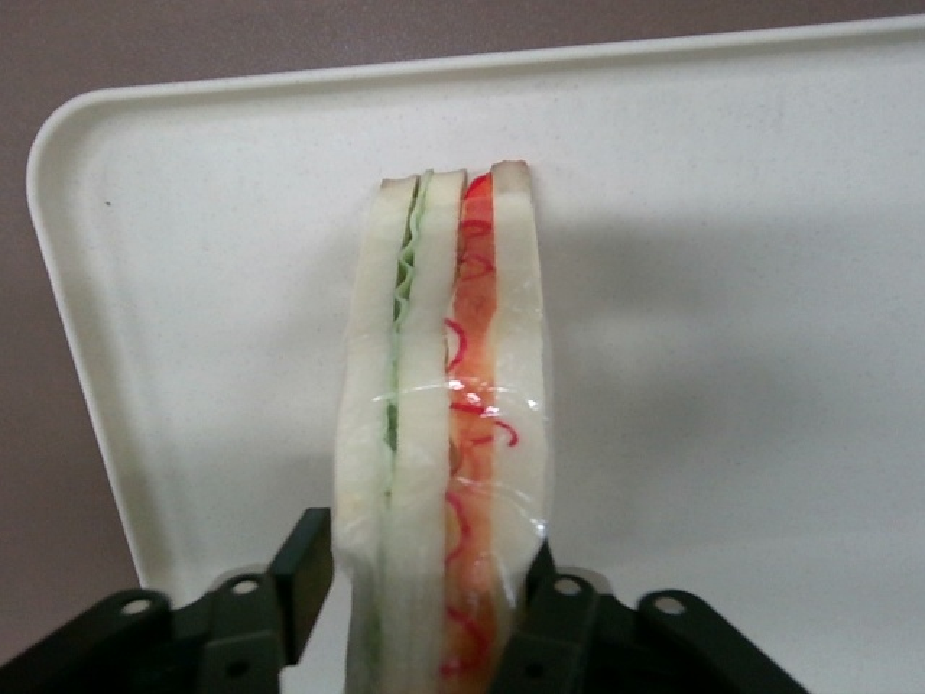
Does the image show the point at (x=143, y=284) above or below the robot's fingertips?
above

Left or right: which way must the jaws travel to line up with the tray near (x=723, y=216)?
right

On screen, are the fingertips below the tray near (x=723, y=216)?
yes

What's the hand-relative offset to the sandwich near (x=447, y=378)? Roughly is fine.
1 cm right, then 5 cm up, then 2 cm back

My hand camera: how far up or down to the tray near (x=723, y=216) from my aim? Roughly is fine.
9 cm up

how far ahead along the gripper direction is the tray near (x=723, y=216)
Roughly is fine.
3 cm

